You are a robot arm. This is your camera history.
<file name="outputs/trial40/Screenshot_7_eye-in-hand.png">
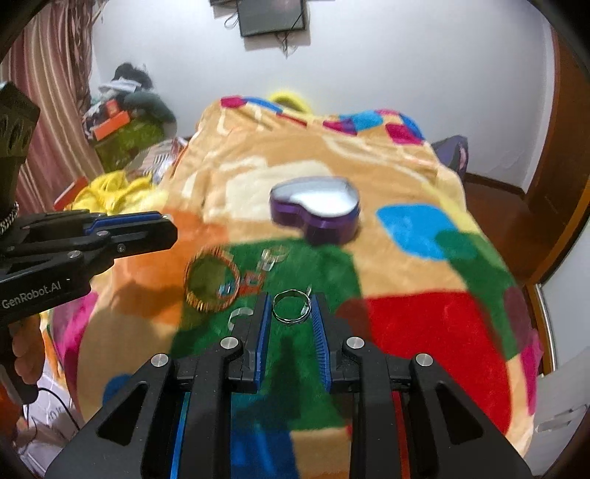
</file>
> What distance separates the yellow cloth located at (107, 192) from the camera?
Maybe 533 millimeters.
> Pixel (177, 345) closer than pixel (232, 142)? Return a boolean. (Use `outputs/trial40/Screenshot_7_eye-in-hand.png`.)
true
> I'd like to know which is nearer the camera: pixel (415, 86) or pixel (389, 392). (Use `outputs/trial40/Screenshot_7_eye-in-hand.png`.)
Pixel (389, 392).
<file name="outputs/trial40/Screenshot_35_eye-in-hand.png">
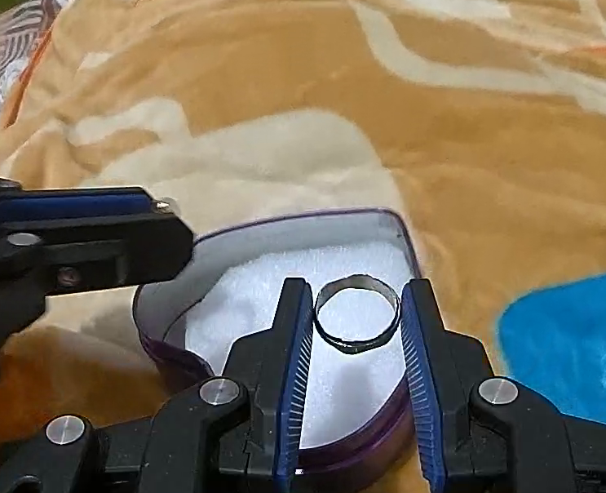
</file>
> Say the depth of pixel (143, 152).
Depth: 274 millimeters.
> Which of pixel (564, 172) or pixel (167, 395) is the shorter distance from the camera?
Pixel (167, 395) is in front.
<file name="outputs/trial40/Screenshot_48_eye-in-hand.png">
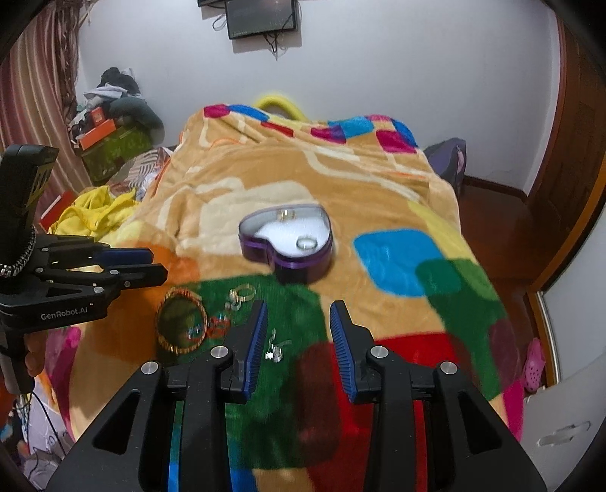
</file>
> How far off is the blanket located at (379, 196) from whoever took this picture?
Its depth is about 321 millimeters.
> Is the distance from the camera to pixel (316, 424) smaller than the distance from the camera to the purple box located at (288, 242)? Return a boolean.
true
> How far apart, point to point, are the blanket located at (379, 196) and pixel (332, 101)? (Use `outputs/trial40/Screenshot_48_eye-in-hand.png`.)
That's roughly 1192 millimeters.
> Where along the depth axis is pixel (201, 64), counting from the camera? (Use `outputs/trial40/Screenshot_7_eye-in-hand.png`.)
Estimated at 1119 millimeters.
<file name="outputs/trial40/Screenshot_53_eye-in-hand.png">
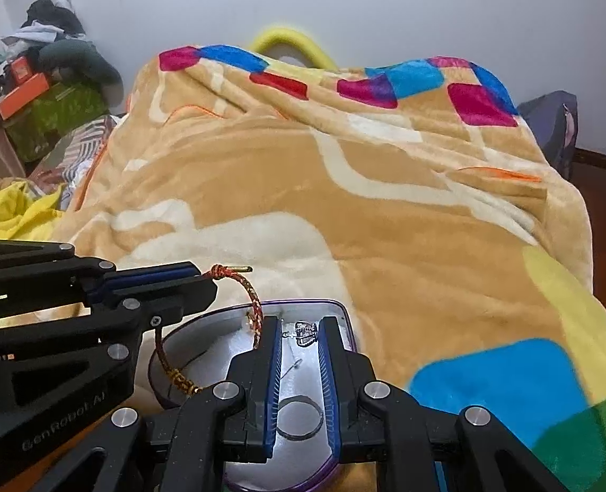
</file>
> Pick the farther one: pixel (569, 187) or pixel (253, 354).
Pixel (569, 187), by depth.
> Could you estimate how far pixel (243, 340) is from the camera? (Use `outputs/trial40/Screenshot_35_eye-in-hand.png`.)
Approximately 103 millimeters.
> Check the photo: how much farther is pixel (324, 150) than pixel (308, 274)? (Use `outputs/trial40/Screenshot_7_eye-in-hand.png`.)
It's 165 millimeters farther away.
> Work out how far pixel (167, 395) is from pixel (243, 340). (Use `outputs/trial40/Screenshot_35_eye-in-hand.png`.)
Roughly 88 millimeters.
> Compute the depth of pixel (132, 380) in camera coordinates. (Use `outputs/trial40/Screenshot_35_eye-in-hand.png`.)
The depth is 181 millimeters.
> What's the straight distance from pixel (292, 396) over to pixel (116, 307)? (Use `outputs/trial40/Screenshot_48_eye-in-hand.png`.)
Just about 174 millimeters.
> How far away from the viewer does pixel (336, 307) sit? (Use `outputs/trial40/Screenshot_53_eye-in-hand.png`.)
159 millimeters from the camera.
